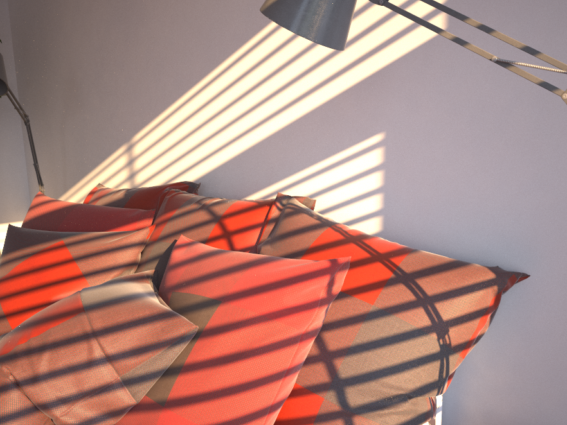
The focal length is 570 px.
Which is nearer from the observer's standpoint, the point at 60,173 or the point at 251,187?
the point at 251,187

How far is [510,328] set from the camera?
1.51 meters

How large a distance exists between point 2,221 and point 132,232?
232 centimetres

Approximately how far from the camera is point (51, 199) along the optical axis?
244 centimetres

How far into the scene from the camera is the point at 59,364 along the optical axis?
1.31 metres

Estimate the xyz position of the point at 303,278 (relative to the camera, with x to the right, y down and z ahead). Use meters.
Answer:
(0.04, 0.15, 1.29)

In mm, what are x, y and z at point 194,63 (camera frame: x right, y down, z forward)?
(-370, -615, 2405)

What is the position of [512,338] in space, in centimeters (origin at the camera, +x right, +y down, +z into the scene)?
(61, 34, 151)

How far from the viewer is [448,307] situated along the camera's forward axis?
1.36 m

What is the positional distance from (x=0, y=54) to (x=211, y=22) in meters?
1.03

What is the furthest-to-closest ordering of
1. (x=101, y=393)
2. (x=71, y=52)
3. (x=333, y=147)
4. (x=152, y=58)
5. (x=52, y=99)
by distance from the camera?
1. (x=52, y=99)
2. (x=71, y=52)
3. (x=152, y=58)
4. (x=333, y=147)
5. (x=101, y=393)

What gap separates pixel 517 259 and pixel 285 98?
969mm

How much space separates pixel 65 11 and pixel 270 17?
98.7 inches

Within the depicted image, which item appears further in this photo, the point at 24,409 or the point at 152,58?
the point at 152,58

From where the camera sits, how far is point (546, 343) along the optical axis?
144cm

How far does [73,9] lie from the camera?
315 centimetres

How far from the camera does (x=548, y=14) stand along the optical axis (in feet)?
4.48

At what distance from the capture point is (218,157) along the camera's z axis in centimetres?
236

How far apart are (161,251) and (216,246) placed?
0.81ft

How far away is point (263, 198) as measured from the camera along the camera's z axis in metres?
2.18

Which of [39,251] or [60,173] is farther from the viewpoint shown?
[60,173]

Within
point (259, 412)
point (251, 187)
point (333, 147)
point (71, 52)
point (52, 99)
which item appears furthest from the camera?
point (52, 99)

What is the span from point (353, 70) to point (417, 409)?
1030 millimetres
